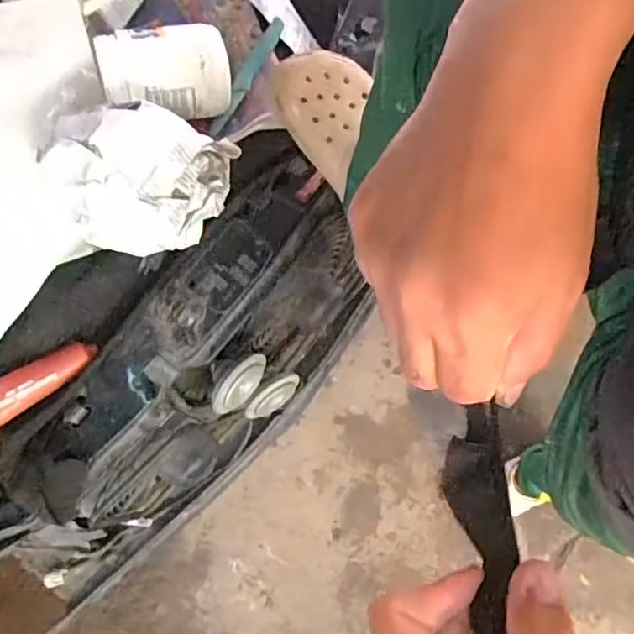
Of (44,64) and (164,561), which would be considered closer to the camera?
(44,64)

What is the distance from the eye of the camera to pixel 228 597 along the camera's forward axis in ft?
4.27

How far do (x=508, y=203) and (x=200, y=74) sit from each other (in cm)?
56.8

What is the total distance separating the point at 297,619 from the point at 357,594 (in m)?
0.15

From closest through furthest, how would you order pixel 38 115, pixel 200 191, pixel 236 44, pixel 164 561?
pixel 200 191, pixel 38 115, pixel 236 44, pixel 164 561

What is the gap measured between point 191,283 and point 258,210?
0.12 meters

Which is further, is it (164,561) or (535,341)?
(164,561)

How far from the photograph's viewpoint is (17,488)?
2.164ft

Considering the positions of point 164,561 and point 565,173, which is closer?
point 565,173

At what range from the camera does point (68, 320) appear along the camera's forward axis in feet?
2.26

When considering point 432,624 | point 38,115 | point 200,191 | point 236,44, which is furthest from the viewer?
point 236,44

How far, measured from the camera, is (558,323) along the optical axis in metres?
0.23

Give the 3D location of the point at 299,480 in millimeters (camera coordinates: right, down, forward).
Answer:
(-40, 368, 1345)

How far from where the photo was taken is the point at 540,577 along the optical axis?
224 mm

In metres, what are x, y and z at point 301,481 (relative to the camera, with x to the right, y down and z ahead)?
(-0.034, 0.370, 1.345)

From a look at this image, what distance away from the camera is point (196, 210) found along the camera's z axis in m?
0.65

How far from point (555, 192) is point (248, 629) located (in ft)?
4.32

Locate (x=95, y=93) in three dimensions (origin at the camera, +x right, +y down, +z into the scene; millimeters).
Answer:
(-259, -260, 712)

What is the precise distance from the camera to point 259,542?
52.07 inches

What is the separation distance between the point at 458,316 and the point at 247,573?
1.26 m

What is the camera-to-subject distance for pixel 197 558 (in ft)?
4.35

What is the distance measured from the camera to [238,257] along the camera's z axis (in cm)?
71.4

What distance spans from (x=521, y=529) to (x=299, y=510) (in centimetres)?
47.4
